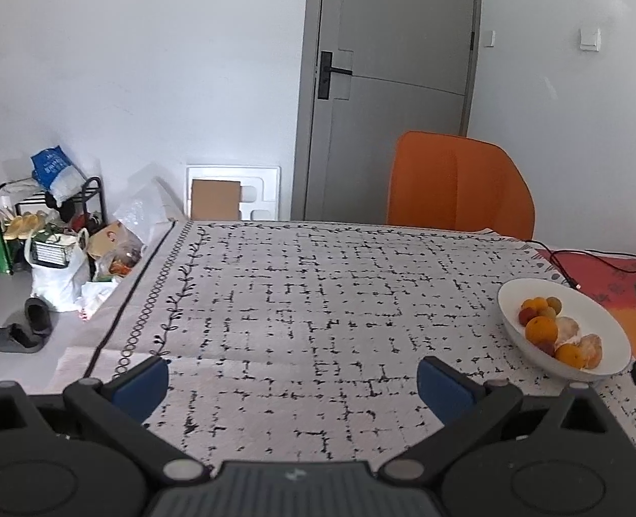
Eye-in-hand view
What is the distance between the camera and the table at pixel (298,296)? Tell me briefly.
The depth is 453 millimetres.

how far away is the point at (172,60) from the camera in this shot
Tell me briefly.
It's about 1509 millimetres away.

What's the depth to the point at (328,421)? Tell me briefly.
Maybe 294 millimetres.

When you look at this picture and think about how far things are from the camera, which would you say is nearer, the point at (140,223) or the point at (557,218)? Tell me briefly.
The point at (557,218).

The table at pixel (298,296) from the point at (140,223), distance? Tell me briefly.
Approximately 1425 millimetres.

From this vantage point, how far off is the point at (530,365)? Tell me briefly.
373 millimetres.

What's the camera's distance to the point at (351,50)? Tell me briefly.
The depth is 1588 millimetres.

